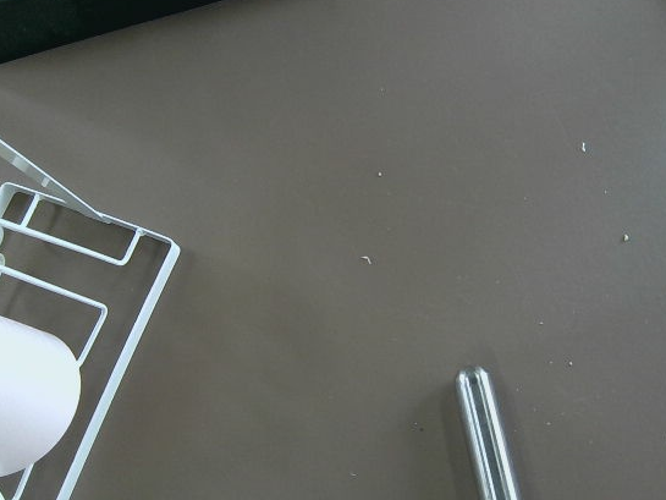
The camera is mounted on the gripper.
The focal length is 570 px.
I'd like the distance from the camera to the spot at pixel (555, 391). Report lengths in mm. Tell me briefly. Looks like 357 mm.
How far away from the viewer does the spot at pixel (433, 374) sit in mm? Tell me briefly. Approximately 364 mm.
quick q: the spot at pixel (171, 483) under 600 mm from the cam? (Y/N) Y
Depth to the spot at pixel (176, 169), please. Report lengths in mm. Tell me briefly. Maybe 413 mm.
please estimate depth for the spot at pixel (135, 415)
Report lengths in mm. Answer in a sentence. The spot at pixel (135, 415) sits about 365 mm away.
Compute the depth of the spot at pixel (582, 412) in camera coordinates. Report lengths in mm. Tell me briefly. 353 mm, roughly.
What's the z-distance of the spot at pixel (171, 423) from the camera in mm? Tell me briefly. Close to 363 mm.
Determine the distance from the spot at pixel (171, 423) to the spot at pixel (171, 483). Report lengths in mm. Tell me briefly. Roughly 36 mm.
